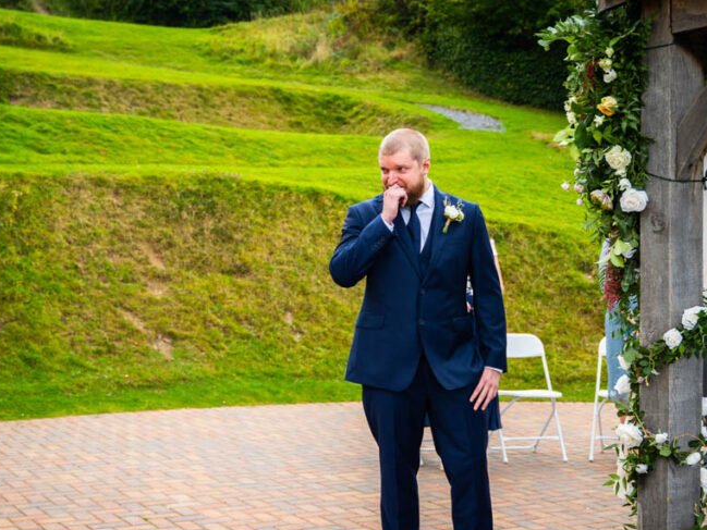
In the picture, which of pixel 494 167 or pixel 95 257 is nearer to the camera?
pixel 95 257

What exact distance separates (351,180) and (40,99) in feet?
26.2

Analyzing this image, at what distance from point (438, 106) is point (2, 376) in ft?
59.9

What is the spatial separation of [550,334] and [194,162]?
7.18 m

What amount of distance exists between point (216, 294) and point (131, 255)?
1310 millimetres

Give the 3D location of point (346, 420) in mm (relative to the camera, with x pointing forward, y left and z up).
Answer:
(11705, 70, -1675)

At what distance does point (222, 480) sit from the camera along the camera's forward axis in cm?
861

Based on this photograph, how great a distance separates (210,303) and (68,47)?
61.3ft

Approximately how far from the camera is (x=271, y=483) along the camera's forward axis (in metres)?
8.52

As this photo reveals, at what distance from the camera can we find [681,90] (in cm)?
488

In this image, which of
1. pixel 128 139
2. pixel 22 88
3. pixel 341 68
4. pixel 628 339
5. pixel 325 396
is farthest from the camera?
pixel 341 68

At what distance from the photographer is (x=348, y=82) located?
3105 centimetres

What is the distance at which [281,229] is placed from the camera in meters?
16.4

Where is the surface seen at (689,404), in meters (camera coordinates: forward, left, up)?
(5.00, -1.55, -0.65)

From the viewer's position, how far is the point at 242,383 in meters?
13.3

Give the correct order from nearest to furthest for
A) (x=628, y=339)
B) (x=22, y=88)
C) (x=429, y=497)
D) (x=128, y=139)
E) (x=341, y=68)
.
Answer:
1. (x=628, y=339)
2. (x=429, y=497)
3. (x=128, y=139)
4. (x=22, y=88)
5. (x=341, y=68)

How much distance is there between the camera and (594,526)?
7324 millimetres

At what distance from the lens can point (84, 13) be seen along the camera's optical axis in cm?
4291

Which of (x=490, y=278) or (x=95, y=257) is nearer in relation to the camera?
(x=490, y=278)

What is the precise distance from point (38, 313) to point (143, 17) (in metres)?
31.3

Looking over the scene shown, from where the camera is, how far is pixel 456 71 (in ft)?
112

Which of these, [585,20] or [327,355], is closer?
[585,20]

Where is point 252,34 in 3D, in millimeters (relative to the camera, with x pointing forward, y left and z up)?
(35655, 3282, 7491)
